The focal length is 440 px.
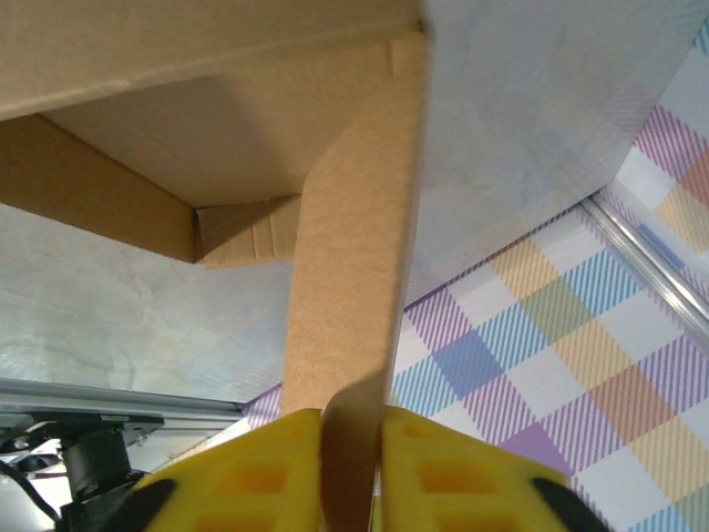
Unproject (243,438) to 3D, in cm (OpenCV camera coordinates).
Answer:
(-1.8, 3.0, 7.5)

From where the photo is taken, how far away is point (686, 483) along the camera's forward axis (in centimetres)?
61.7

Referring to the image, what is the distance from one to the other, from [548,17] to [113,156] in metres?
0.304

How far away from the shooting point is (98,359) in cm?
39.6

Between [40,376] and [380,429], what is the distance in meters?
0.402

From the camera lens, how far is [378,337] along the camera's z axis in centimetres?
9.0

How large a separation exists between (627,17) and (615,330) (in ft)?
1.677

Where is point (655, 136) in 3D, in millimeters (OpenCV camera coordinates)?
(404, -172, 566)

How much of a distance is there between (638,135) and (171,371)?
678mm

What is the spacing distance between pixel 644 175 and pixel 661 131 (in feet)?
0.300

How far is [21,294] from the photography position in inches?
11.17

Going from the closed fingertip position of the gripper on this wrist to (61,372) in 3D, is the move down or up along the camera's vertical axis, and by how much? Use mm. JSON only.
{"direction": "down", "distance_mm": 59}

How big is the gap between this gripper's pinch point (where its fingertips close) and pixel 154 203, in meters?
0.197

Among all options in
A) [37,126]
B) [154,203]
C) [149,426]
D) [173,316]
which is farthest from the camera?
[149,426]

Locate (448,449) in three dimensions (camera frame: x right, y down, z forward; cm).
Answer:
(1.7, 3.0, 7.2)

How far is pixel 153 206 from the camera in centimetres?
24.1

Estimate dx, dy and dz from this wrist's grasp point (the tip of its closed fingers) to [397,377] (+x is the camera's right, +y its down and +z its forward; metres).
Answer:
(0.085, 0.158, 0.672)

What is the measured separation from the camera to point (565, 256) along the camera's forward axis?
76.5cm

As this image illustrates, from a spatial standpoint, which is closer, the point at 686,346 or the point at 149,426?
the point at 149,426

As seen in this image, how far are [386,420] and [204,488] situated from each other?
0.035 meters

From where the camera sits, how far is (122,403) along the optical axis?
508mm

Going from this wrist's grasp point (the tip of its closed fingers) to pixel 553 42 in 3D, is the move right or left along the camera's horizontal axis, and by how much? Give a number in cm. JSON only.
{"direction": "right", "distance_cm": 16.0}

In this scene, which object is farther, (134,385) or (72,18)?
(134,385)

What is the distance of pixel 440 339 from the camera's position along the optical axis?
2.523 feet

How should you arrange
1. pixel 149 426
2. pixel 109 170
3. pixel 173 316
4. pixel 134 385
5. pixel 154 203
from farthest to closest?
pixel 149 426 > pixel 134 385 > pixel 173 316 > pixel 154 203 > pixel 109 170

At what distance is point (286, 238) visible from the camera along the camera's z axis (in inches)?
10.89

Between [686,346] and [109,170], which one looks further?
[686,346]
